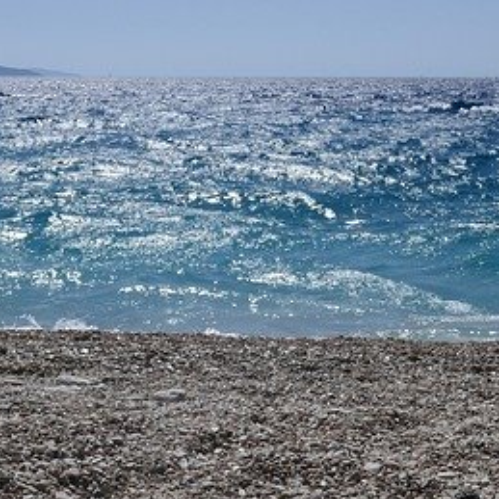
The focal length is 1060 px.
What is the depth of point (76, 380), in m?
7.59
